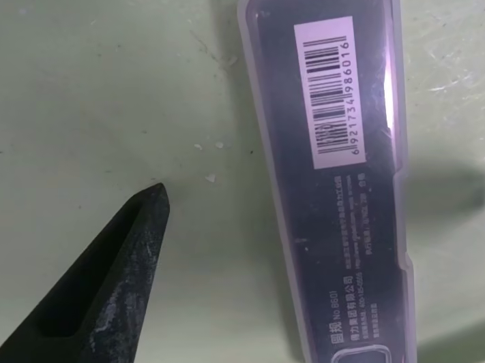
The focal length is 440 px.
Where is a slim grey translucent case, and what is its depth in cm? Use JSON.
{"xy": [317, 18], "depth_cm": 9.7}
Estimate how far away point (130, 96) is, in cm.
11.6
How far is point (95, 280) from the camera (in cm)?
8.8
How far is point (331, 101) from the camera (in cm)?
10.4
